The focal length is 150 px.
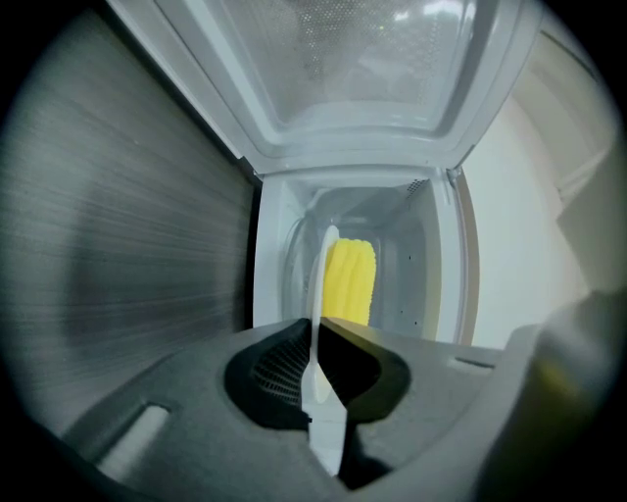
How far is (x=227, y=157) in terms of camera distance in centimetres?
12.6

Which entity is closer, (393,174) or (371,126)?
(371,126)

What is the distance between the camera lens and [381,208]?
268mm

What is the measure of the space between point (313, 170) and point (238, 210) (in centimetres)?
9.8

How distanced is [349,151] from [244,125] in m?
0.101

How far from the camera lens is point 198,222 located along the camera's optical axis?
0.103 m

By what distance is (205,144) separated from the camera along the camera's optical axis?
97 mm

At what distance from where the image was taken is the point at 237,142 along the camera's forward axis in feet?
0.373

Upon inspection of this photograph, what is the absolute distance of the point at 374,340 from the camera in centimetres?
6.5

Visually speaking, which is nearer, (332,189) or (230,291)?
(230,291)

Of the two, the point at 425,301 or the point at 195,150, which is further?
the point at 425,301

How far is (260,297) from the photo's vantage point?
0.513ft

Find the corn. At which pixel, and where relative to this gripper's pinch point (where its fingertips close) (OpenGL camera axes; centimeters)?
(349, 283), offset (2.6, 2.1, -2.5)

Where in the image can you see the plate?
[317,295]

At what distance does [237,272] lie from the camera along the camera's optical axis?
5.96 inches

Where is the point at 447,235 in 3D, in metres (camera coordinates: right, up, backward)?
(0.146, 0.015, -0.129)

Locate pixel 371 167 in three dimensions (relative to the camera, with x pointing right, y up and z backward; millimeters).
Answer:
(66, 93, -148)

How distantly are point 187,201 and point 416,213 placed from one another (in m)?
0.255

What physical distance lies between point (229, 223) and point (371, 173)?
0.168m
